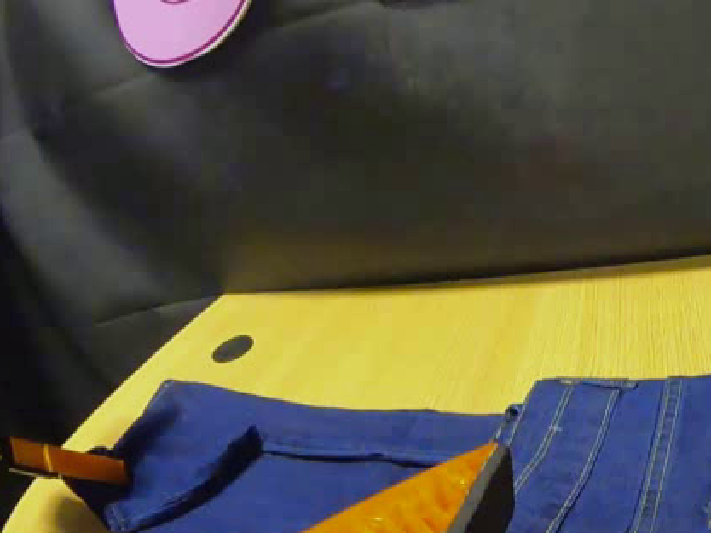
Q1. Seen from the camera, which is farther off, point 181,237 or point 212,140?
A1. point 181,237

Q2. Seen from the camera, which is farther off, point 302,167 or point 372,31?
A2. point 302,167

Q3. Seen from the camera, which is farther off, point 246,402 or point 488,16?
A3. point 246,402

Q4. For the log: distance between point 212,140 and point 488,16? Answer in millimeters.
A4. 373

